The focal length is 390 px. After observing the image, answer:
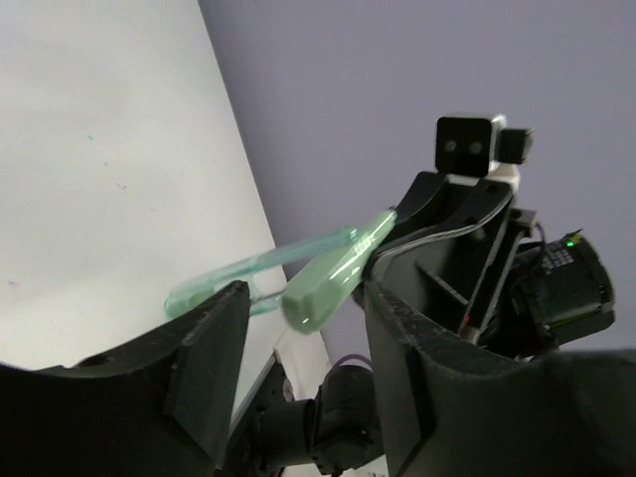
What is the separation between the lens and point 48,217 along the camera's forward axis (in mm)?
243

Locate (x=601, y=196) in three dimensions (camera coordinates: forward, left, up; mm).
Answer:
(560, -409, 70)

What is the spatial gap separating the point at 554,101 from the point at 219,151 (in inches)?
18.47

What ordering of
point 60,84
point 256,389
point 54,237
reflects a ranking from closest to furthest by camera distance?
point 54,237, point 60,84, point 256,389

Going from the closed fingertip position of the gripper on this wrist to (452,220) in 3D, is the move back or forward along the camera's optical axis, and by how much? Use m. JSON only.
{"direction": "forward", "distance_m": 0.056}

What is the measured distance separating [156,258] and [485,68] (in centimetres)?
50.9

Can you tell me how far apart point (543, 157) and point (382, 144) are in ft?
0.771

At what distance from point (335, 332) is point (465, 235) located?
52.2 centimetres

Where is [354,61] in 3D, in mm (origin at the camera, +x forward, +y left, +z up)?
(585, -51, 277)

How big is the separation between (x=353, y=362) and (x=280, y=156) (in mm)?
388

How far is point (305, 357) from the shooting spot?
0.607m

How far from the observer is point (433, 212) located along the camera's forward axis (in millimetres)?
232

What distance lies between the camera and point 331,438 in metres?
0.353

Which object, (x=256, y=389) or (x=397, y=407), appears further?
(x=256, y=389)

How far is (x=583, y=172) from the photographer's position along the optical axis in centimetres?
55.7

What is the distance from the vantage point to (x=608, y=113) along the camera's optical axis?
0.533m

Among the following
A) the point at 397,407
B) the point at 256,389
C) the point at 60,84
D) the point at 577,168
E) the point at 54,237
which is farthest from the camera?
the point at 577,168

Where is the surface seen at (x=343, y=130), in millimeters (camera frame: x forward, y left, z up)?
(612, -35, 179)

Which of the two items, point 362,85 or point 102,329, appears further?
point 362,85

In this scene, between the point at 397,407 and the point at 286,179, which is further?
the point at 286,179

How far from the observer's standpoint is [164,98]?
0.404m

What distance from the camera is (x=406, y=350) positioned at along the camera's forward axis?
7.9 centimetres

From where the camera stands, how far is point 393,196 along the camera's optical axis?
620 millimetres

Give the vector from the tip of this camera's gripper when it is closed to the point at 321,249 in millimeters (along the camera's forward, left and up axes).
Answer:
(9, -6, 14)

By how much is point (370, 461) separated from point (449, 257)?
24.3 cm

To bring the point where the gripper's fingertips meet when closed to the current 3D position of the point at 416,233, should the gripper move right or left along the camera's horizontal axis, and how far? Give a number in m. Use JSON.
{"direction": "right", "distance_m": 0.053}

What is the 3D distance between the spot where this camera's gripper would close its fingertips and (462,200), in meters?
0.133
